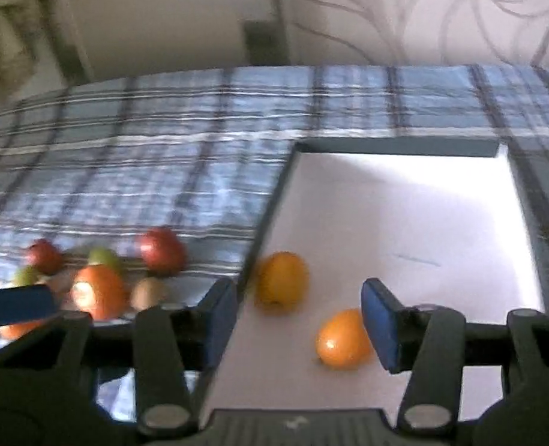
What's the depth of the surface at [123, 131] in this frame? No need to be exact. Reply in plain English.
Measured from the camera, the surface at [123, 131] is 494mm away.
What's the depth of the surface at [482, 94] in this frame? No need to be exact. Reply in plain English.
Measured from the camera, the surface at [482, 94] is 435mm away.
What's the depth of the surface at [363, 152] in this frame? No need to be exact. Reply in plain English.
Measured from the camera, the surface at [363, 152] is 346mm away.
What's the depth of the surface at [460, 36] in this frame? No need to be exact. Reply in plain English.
Measured from the camera, the surface at [460, 36] is 570mm away.
